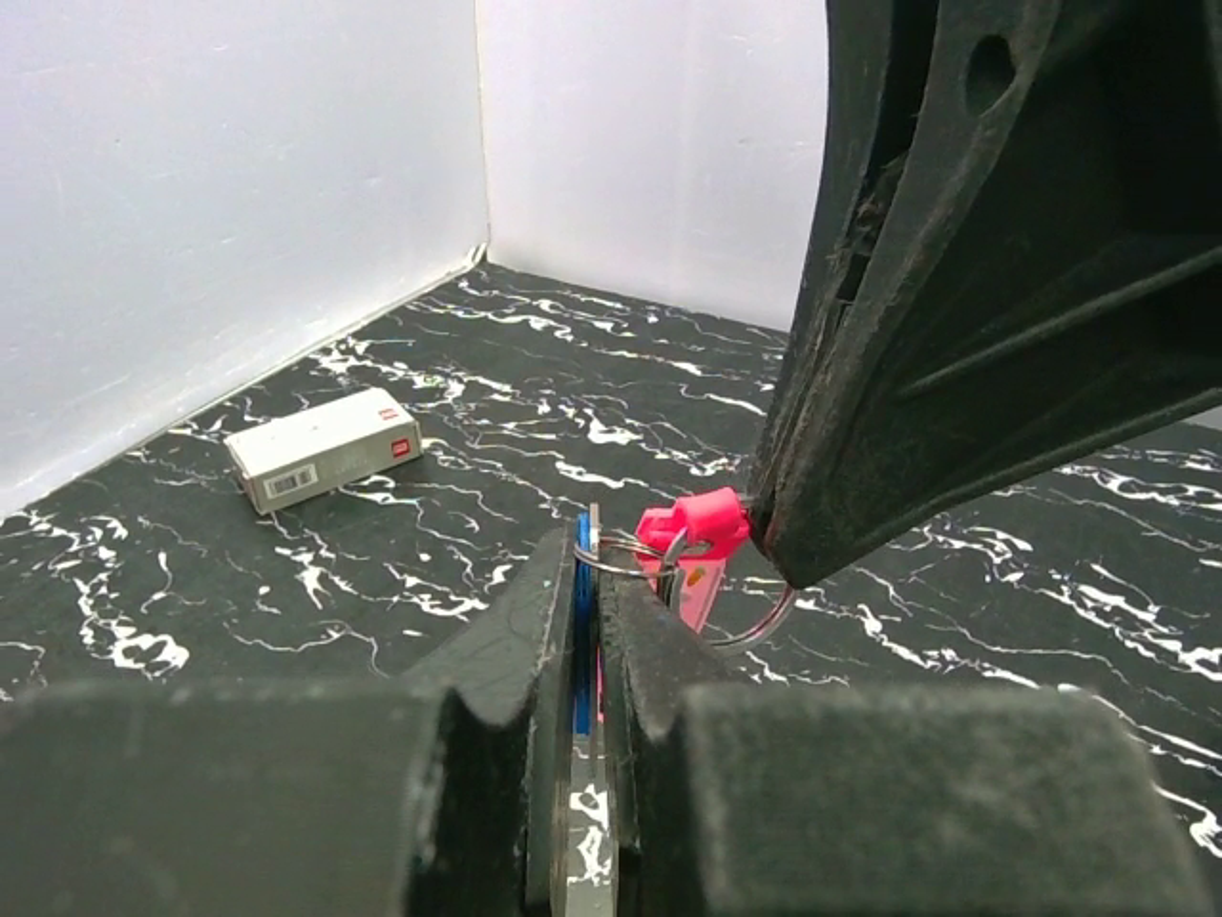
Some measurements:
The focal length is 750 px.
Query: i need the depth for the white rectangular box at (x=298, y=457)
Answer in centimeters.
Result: roughly 47.0 cm
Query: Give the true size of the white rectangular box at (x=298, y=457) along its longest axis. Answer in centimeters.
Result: roughly 11.3 cm
